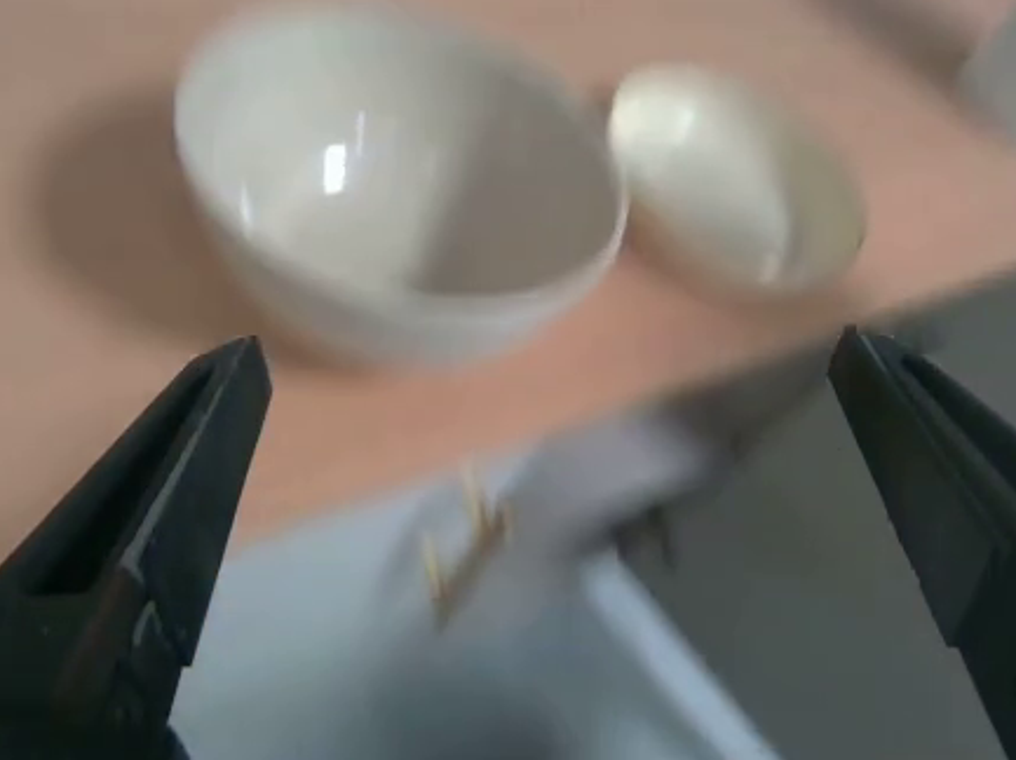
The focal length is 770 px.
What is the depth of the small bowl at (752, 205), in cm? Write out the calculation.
Real size: about 13.1 cm
Opposite edges: (611, 111), (845, 267)
Apparent size = sqrt((845 - 611)^2 + (267 - 111)^2) = 281 px
Depth = focal length * real size / apparent size = 770 * 13.1 / 281 = 35.9 cm
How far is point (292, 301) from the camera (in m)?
0.20
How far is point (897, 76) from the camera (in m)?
0.55
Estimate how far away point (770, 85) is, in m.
0.46
